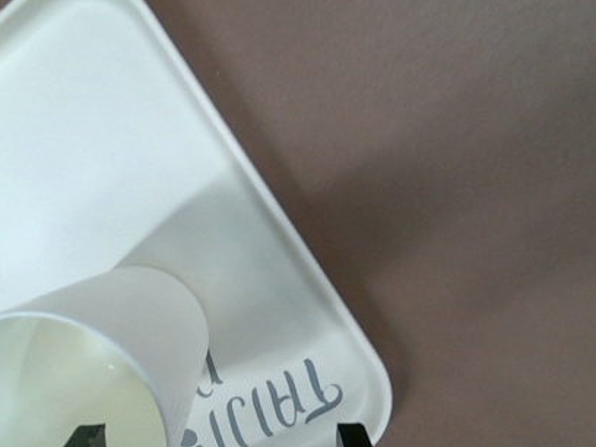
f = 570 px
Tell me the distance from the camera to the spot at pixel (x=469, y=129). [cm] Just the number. 21.2
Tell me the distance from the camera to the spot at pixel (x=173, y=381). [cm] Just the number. 16.6
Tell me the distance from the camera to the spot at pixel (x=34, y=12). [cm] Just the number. 20.9
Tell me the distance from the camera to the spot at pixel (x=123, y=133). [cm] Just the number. 22.0
